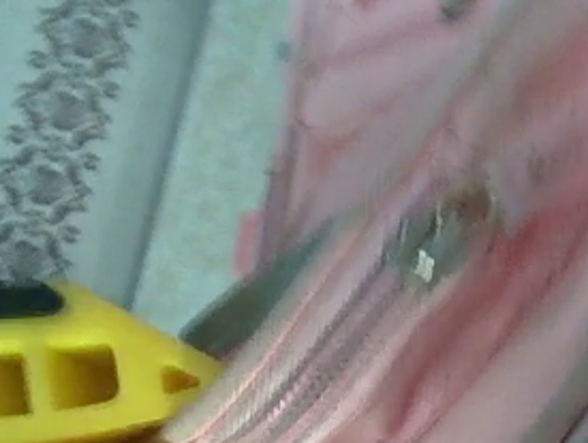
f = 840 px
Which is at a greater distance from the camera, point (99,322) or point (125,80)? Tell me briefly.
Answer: Point (125,80) is further away.
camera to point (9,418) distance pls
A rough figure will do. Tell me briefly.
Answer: Roughly 13 cm from the viewpoint.
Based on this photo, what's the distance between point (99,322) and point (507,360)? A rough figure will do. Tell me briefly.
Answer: Estimated: 6 cm.
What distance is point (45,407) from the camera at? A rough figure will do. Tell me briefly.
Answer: Looks like 13 cm.
